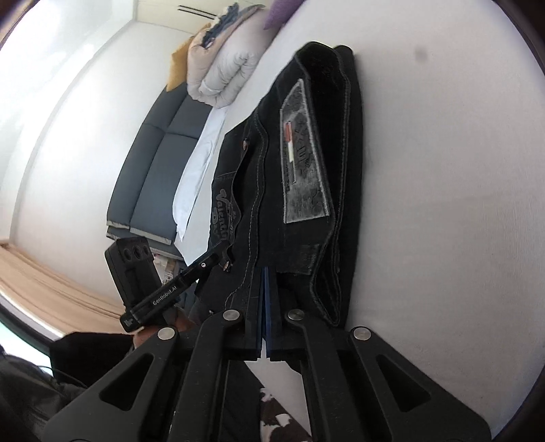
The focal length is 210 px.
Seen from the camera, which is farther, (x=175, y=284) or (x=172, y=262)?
(x=172, y=262)

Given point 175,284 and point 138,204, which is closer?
point 175,284

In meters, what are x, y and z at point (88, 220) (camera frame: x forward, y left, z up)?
(1.466, 1.739, 0.039)

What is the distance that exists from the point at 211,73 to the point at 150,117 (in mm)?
1014

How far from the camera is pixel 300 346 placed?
0.223 feet

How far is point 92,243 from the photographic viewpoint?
4.847 feet

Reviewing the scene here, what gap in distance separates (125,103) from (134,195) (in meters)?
1.06

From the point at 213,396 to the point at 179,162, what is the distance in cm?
203.3

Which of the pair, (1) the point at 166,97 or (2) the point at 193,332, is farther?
(1) the point at 166,97

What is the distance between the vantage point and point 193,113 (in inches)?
74.17

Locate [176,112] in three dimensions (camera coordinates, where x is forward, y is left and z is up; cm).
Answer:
(182.2, 97.5, 116.7)

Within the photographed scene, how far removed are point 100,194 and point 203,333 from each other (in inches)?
86.08

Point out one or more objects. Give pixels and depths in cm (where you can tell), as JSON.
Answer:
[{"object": "jeans", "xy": [306, 101]}, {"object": "grey sofa", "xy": [153, 169], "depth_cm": 169.7}]

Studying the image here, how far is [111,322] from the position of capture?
1.09m

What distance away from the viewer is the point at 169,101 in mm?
1794

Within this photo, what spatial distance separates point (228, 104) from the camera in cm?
144.7

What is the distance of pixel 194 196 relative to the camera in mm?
1310

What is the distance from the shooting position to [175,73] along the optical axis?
113.9cm
